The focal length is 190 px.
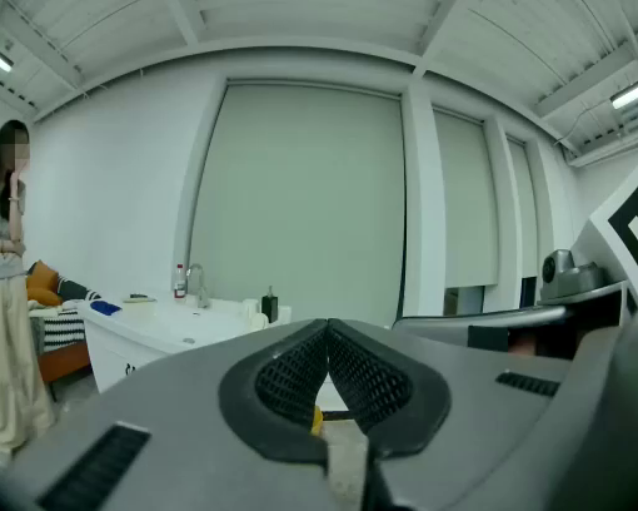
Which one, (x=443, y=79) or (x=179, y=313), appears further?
(x=443, y=79)

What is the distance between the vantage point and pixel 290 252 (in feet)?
4.458

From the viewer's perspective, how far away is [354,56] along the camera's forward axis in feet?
3.635

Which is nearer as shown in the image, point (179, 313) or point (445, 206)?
point (179, 313)

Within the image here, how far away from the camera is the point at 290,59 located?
1.100 m

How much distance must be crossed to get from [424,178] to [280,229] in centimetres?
113.9

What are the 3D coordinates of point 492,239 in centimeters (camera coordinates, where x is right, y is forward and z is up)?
(168.1, 143.7, 10.0)

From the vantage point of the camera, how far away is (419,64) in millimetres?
1023

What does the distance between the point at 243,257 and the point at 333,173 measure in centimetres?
92.5

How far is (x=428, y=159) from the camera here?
1207 millimetres

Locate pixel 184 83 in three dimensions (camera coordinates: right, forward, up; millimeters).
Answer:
(-1243, 1070, 1482)

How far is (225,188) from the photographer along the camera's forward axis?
4.281 ft

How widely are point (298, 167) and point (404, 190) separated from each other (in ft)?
2.915

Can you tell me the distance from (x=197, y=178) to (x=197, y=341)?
114.4cm

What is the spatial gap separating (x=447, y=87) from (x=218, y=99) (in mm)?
2145

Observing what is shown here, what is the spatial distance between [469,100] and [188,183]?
262.8 centimetres

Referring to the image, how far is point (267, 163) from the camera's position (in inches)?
51.96

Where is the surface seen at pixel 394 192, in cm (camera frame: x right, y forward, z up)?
(61.5, 140.3, 50.4)

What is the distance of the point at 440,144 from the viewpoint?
136.3cm

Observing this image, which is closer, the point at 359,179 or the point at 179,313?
the point at 179,313

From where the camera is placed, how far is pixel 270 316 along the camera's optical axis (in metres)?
1.023
